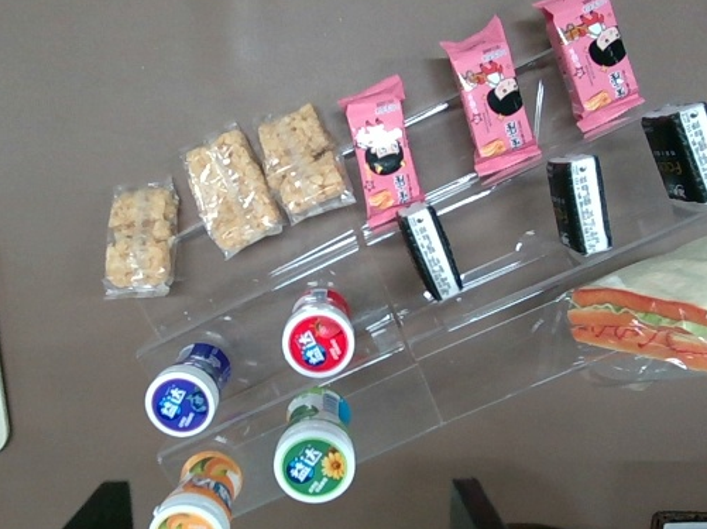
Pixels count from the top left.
**Question:** Can you tell me the distance from the gripper's fingers to the green gum at (312, 460)?
(a) 10.7 cm (b) 22.1 cm
**Answer:** (b)

